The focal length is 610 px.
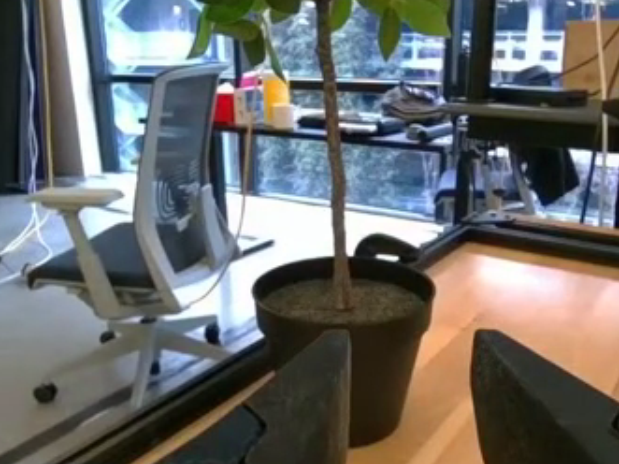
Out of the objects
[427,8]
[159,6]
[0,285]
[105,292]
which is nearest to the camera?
[427,8]

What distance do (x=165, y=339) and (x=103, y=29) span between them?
308.3cm

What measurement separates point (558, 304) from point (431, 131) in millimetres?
1668

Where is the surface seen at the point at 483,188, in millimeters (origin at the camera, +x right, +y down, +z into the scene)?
(801, -201, 2733)

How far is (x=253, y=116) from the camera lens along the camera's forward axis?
2499 millimetres

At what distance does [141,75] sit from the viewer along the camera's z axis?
4401 millimetres

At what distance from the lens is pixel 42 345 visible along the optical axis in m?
2.345

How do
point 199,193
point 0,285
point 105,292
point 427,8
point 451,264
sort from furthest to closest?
point 0,285 > point 199,193 > point 105,292 > point 451,264 > point 427,8

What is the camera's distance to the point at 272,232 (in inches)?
140.15

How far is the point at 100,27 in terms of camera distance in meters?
4.404

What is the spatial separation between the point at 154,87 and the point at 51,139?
3.217m

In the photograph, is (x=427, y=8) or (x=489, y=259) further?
(x=489, y=259)

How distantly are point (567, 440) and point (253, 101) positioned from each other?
251.6 centimetres

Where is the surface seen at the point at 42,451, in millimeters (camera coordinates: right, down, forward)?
(-741, 613, 1718)

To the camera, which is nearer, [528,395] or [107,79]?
[528,395]

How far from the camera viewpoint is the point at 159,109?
5.367 ft

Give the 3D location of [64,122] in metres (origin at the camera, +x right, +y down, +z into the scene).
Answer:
(-1.702, -0.761, 4.407)

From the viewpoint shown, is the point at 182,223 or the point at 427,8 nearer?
the point at 427,8

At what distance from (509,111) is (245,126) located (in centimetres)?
150.0

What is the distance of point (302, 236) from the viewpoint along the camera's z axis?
3490mm

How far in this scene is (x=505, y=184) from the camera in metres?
2.869

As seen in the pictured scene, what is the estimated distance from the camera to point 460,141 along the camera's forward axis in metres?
1.284

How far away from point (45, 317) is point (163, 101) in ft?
4.503
